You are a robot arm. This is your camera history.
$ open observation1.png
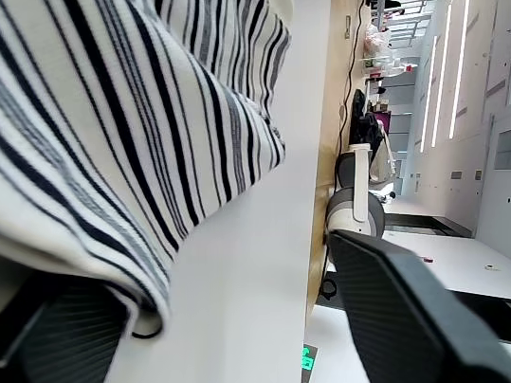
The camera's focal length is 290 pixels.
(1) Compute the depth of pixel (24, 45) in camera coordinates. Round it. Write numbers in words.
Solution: Six centimetres
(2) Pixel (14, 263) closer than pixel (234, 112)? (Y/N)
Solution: Y
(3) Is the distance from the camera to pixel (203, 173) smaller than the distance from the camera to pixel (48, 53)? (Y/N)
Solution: N
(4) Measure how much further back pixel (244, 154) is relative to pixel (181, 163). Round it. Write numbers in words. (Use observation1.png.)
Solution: Four centimetres
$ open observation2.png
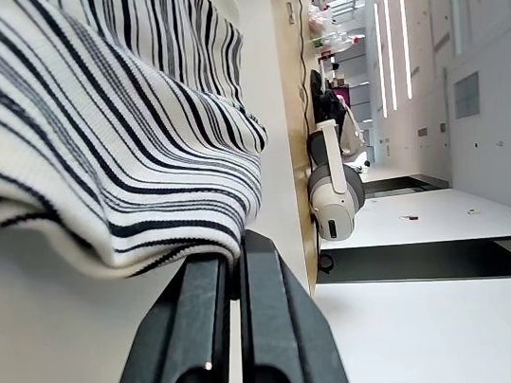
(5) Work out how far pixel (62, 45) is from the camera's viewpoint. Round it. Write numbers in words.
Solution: Nine centimetres
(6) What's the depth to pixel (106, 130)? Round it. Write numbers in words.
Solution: Nine centimetres
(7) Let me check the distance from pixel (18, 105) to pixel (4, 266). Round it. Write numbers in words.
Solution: Four centimetres
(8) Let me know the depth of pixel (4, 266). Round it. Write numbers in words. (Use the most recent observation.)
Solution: Seven centimetres
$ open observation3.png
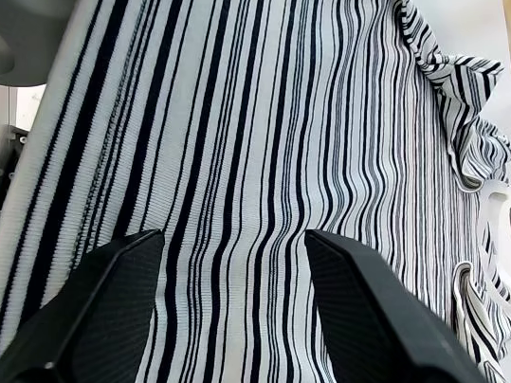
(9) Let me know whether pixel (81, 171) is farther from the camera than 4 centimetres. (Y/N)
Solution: Y
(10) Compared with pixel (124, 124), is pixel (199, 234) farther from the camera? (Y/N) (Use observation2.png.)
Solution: N
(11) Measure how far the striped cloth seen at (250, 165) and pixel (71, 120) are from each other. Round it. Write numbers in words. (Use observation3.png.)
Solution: Eight centimetres
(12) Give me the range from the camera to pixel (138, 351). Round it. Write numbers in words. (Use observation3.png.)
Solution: Seven centimetres
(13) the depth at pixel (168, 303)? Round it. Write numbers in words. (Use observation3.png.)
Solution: Eleven centimetres
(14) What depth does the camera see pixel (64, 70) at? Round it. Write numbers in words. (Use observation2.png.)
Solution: Nine centimetres
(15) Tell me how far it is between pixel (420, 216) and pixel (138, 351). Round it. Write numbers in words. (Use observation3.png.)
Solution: Twenty-four centimetres
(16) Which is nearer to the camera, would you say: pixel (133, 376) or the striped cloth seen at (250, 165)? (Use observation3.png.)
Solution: Pixel (133, 376)
